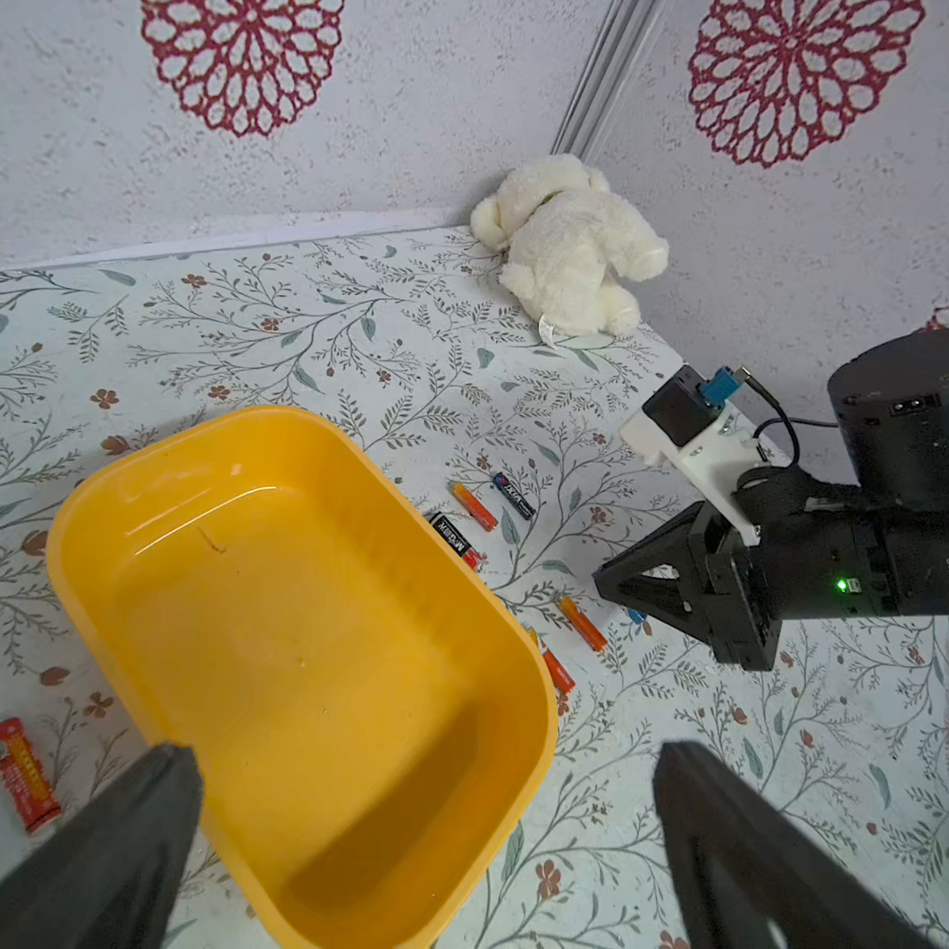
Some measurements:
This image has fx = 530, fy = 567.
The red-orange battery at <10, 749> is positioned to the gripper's left.
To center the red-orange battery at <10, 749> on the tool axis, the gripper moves 18.6 centimeters to the left and 11.7 centimeters down.
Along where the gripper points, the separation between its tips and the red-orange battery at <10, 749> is 9.2 centimeters.
